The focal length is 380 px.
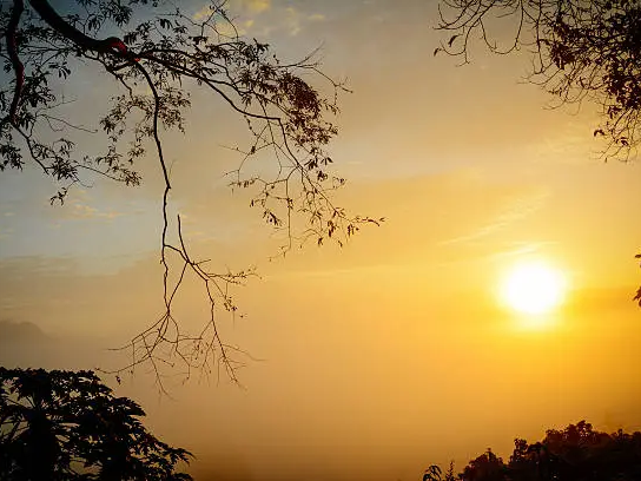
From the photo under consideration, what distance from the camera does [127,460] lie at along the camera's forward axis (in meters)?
3.43

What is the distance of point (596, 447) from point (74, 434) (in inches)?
295

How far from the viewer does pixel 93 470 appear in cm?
362

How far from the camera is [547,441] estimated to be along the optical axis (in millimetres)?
7719

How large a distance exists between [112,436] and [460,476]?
25.6 ft

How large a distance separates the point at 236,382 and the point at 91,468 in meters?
1.50

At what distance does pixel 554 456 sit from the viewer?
242 inches

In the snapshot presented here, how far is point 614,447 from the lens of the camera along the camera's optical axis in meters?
6.24

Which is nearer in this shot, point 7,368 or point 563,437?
point 7,368

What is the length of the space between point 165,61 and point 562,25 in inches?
177

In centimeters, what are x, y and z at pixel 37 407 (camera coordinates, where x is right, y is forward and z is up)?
(-245, 328, -144)

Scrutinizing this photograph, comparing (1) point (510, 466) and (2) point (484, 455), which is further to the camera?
(2) point (484, 455)

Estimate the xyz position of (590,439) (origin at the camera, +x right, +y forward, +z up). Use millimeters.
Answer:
(5190, 7378, -3810)

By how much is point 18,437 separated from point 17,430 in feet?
0.31

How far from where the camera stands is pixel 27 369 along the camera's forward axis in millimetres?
3767

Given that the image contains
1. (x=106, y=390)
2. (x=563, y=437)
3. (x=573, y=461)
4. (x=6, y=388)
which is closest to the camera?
(x=6, y=388)

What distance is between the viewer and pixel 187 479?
151 inches

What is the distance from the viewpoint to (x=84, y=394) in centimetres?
368

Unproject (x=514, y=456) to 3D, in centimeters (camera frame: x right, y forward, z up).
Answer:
(351, 696, -392)

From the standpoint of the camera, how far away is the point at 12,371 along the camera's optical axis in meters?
3.57

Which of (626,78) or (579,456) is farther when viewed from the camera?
(579,456)

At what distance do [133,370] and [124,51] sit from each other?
3575 millimetres

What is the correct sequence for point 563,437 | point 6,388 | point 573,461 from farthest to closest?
point 563,437
point 573,461
point 6,388
